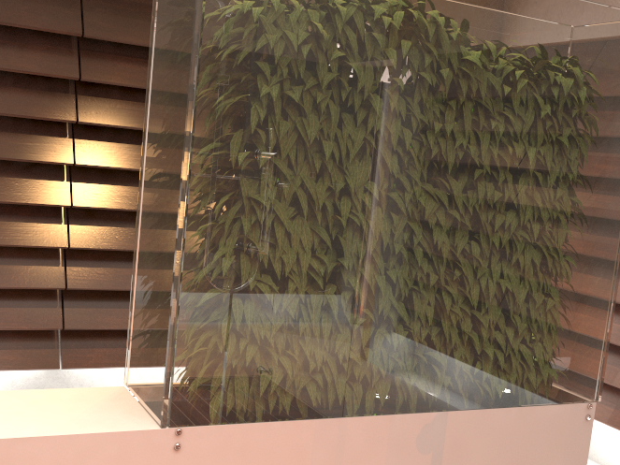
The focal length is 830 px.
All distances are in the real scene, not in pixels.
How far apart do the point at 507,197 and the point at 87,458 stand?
1324 millimetres

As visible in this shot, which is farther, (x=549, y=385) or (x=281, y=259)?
(x=549, y=385)

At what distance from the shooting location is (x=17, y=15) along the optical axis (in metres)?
3.55

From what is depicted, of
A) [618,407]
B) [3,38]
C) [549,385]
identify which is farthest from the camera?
[618,407]

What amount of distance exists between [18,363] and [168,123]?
2.15 m

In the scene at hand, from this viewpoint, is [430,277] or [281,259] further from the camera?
[430,277]

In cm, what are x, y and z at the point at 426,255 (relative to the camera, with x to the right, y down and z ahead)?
(32, 6, 226)

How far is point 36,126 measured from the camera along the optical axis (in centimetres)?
370

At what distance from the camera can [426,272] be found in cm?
227

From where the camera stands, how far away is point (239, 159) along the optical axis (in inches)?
77.9

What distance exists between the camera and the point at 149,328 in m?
2.09

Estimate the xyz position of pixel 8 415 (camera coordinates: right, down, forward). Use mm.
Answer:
(-720, 438, 1957)

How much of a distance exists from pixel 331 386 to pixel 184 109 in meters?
0.81

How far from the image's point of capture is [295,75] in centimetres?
202

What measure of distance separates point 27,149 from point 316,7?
6.77 feet

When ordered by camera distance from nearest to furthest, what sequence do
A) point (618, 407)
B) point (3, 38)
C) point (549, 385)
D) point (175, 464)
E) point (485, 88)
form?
1. point (175, 464)
2. point (485, 88)
3. point (549, 385)
4. point (3, 38)
5. point (618, 407)

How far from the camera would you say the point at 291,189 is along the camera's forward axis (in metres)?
2.05

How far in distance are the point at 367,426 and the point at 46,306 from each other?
2072 mm

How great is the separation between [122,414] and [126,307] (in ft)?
6.42

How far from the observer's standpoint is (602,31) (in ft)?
8.00

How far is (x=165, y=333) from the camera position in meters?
1.97

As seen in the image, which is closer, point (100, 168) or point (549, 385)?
point (549, 385)

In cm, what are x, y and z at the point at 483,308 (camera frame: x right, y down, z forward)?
(49, 22, 238)
